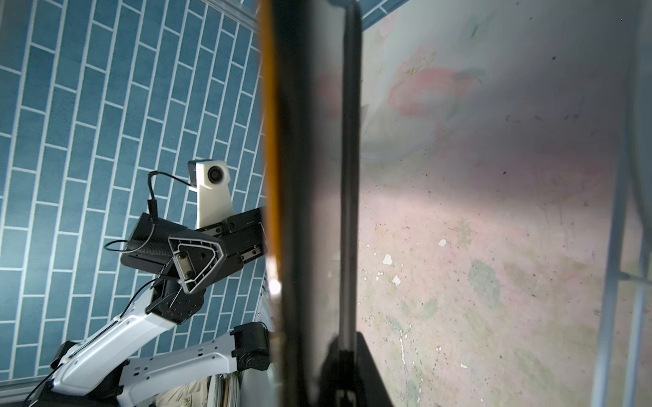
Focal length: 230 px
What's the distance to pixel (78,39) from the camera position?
0.521m.
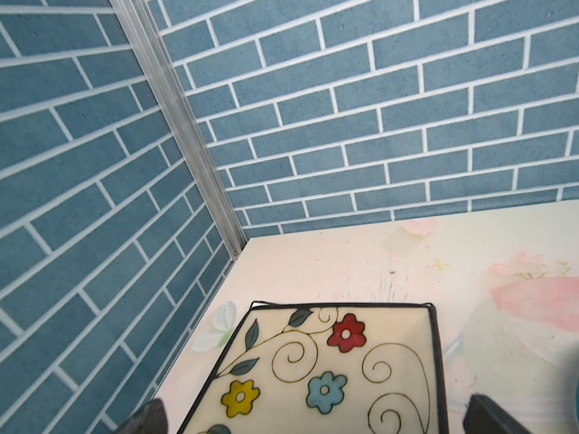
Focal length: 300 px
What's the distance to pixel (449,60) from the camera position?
0.398m.
